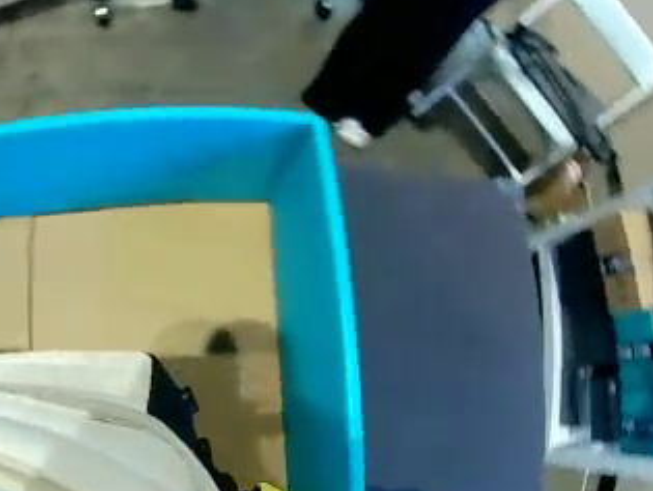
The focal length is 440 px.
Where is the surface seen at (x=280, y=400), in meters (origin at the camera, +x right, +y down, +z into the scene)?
(-0.036, 0.129, 0.345)

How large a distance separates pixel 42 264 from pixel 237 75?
1.222 m

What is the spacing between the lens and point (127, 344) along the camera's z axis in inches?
12.43

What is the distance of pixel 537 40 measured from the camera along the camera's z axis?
114.6 centimetres

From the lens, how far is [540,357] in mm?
464

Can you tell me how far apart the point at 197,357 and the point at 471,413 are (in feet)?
0.920

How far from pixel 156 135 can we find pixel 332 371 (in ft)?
0.595

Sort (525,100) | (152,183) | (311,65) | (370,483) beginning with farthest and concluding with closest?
(311,65) > (525,100) > (370,483) > (152,183)

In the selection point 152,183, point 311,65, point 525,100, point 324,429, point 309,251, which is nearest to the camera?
point 324,429

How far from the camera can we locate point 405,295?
0.418 meters

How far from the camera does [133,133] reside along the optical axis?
0.812ft

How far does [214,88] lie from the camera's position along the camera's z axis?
1.335 metres

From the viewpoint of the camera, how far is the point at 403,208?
17.58 inches

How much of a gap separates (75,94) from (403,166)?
1.113 meters

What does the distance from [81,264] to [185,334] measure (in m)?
0.107

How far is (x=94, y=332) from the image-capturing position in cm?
30.9

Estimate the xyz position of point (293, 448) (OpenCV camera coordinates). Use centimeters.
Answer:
(-2.2, 16.0, 31.9)

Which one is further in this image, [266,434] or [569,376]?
[569,376]

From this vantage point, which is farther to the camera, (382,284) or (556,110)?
(556,110)

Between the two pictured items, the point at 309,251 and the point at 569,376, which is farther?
the point at 569,376

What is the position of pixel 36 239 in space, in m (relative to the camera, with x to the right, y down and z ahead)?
(-0.242, -0.014, 0.312)

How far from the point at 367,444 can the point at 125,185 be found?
0.304 meters

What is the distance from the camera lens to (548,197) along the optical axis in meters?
1.465
